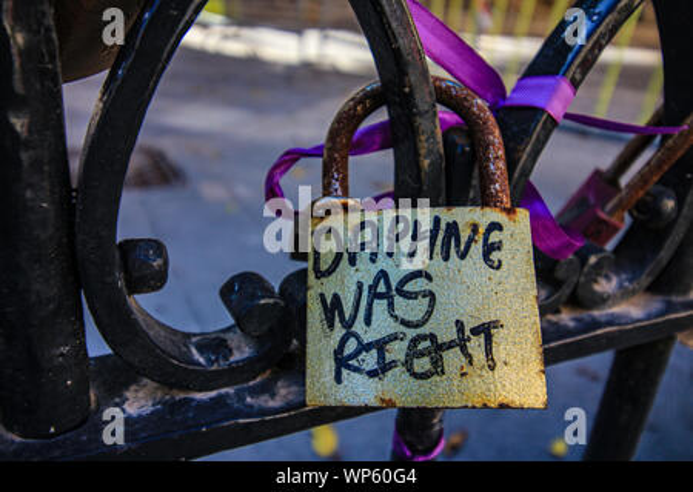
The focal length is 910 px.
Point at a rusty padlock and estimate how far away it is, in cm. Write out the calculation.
Pixel: (424, 288)
Endpoints: (433, 82), (433, 405)
Size in pixels = 405 - 82 = 323 px
Actual size ≈ 7.1 cm
Depth = focal length · actual size / size in pixels = 910 · 7.1 / 323 = 20.0 cm
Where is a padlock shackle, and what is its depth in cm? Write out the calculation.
Pixel: (444, 97)
Endpoints: (328, 134), (502, 143)
Size in pixels = √((502 - 328)² + (143 - 134)²) = 174 px
Actual size ≈ 4.0 cm
Depth = focal length · actual size / size in pixels = 910 · 4.0 / 174 = 20.9 cm
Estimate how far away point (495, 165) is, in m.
0.206
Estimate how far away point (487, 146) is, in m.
0.207
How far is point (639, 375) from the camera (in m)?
0.299
